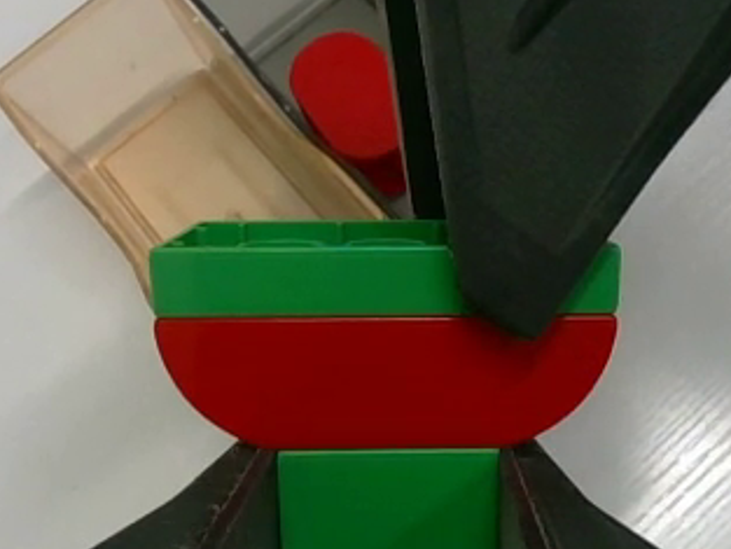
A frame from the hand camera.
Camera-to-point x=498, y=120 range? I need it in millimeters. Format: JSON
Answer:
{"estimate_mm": 114}
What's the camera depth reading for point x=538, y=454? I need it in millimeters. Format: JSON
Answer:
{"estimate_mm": 128}
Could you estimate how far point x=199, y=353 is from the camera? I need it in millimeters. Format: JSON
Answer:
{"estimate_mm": 126}
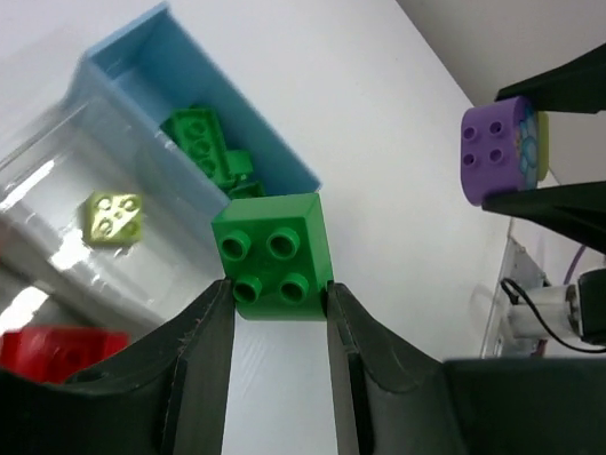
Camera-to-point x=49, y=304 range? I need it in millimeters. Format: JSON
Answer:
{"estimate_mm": 278}
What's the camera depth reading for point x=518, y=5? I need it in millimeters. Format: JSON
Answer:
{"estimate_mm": 585}
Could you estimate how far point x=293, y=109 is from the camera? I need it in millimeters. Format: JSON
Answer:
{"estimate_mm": 445}
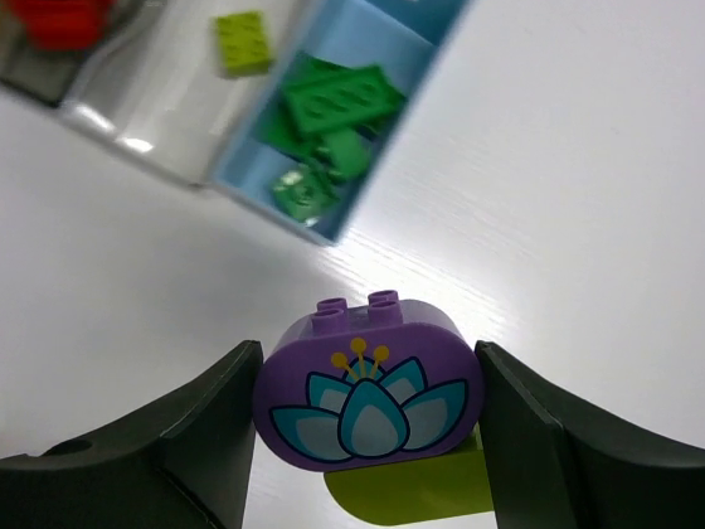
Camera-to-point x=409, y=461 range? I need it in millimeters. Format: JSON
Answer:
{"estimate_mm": 133}
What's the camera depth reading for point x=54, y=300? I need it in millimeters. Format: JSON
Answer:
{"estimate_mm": 321}
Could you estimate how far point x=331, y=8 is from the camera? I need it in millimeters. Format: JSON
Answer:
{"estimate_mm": 301}
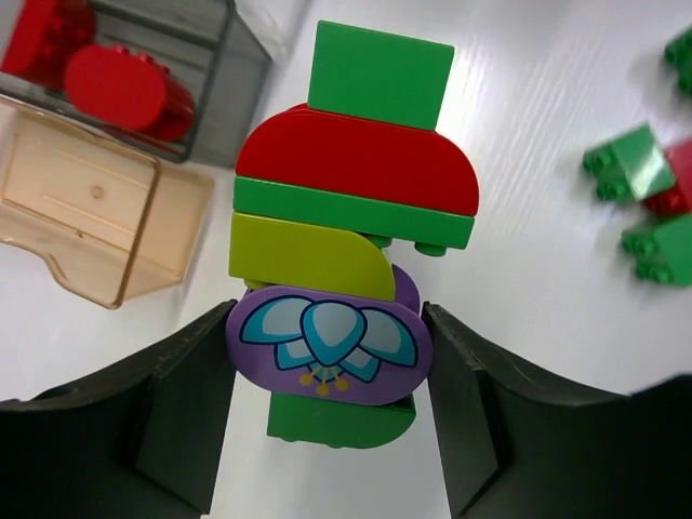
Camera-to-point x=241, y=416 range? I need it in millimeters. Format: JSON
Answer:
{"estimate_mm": 275}
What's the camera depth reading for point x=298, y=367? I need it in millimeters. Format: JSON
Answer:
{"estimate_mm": 124}
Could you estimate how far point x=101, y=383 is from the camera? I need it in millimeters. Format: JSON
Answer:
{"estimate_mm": 81}
